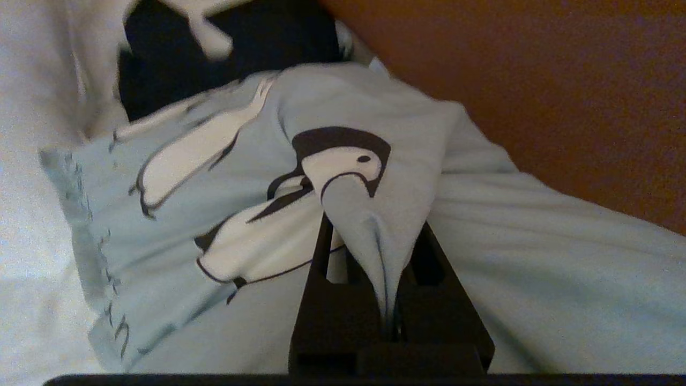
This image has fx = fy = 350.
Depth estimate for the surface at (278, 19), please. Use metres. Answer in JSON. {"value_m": 0.680}
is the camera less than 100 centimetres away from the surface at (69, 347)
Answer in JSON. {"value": true}
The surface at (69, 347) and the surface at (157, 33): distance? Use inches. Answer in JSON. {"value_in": 21.8}
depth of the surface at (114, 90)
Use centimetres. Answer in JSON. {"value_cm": 67.2}
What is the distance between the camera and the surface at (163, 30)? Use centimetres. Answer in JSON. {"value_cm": 66.1}
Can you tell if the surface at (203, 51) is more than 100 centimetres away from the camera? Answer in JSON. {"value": false}
